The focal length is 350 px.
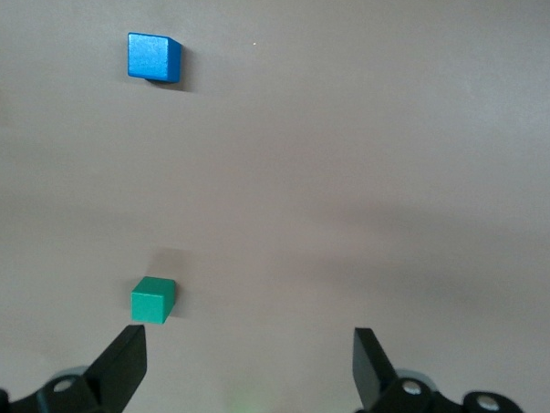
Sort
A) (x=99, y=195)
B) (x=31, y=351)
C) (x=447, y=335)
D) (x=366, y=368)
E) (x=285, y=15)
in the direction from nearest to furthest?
(x=366, y=368) → (x=285, y=15) → (x=99, y=195) → (x=447, y=335) → (x=31, y=351)

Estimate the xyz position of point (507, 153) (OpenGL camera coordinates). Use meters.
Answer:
(0.320, 0.073, -0.481)

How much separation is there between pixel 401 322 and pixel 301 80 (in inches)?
15.72

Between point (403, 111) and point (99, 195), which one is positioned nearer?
point (403, 111)

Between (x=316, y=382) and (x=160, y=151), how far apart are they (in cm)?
45.4

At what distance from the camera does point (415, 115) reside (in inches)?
18.56

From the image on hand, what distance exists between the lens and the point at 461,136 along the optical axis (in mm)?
477

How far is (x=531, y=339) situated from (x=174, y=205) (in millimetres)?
600

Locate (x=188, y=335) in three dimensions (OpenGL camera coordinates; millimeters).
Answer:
(-143, -214, -580)

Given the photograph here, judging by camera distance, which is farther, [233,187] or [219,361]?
[219,361]

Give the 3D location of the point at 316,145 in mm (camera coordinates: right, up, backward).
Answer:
(58, 84, -487)

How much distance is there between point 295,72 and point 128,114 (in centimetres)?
23.5

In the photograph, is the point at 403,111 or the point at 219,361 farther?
the point at 219,361

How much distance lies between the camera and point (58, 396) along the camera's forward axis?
0.100 meters

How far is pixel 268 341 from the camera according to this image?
577mm

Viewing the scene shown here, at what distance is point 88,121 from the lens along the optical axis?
1.606 feet

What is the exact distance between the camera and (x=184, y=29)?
17.83 inches

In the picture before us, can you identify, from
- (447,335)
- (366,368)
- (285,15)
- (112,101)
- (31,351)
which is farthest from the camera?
(31,351)

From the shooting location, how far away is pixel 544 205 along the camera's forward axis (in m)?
0.499

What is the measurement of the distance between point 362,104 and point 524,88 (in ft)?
0.692

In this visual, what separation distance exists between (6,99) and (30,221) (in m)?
0.176

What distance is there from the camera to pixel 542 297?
0.538 m

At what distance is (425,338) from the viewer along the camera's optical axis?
565 mm
